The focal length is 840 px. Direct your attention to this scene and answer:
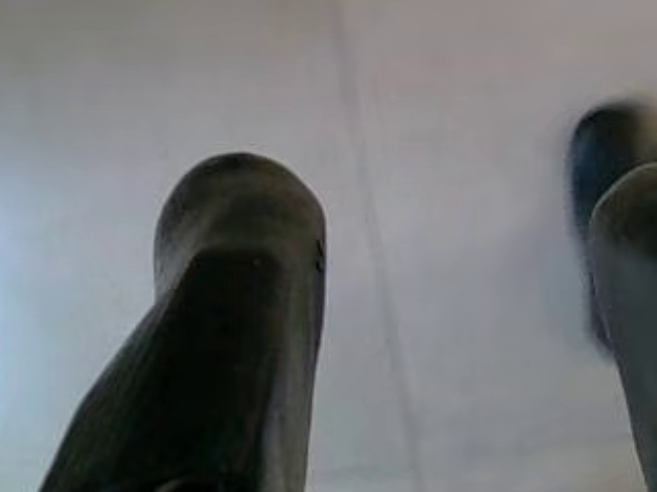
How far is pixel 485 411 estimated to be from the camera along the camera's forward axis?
2.333 ft

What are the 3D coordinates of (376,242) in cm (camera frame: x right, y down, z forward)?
(4.1, -0.4, 70.0)

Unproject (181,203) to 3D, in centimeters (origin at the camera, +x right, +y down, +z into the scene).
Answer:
(-1.8, -0.5, 10.2)

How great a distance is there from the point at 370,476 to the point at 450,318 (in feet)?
0.541

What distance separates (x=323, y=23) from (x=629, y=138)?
25.8 cm

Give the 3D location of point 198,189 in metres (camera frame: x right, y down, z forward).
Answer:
(-0.016, -0.007, 0.102)

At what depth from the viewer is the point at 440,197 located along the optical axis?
67.8 cm

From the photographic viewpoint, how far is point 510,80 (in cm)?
64.2

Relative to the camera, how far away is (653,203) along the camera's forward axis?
0.304 feet

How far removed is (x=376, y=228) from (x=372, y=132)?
81 mm

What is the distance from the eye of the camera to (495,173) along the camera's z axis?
662 mm

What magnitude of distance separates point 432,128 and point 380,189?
0.067 metres

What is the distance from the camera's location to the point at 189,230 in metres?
0.093

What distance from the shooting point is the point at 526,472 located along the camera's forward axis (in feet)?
2.354

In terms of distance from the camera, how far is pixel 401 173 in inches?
26.79

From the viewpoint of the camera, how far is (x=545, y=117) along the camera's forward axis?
0.643m
